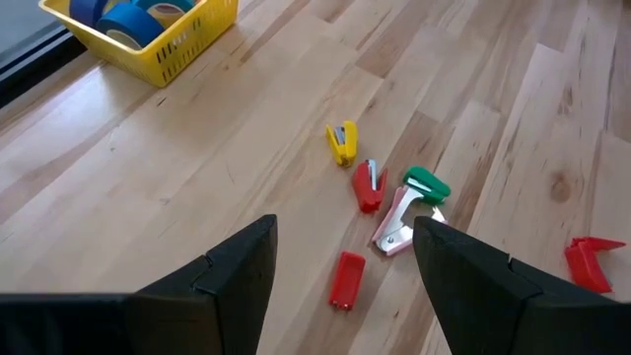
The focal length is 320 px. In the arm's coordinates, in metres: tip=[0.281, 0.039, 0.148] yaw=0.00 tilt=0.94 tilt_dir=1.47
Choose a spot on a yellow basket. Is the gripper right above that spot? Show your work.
Yellow basket: pixel (154, 63)
Spot straight below the gripper: (306, 316)
Error right in the picture ≈ -0.142 m
Error up in the picture ≈ 0.193 m
Picture right, in the arm's axes = (cos(yaw), sin(yaw)) = (cos(0.00), sin(0.00)) = (1.000, 0.000)
Picture up, in the arm's axes = (-sin(yaw), cos(yaw)) = (0.000, 1.000)
Move = error right × picture right + error up × picture up = -0.142 × (1.000, 0.000) + 0.193 × (0.000, 1.000) = (-0.142, 0.193) m
Goal = tip + move = (0.281, 0.039) + (-0.142, 0.193) = (0.139, 0.232) m
Distance to move = √((-0.142)² + 0.193²) = 0.240 m
Lined up (within 0.02 m)? 0.240 ≥ 0.02, so no
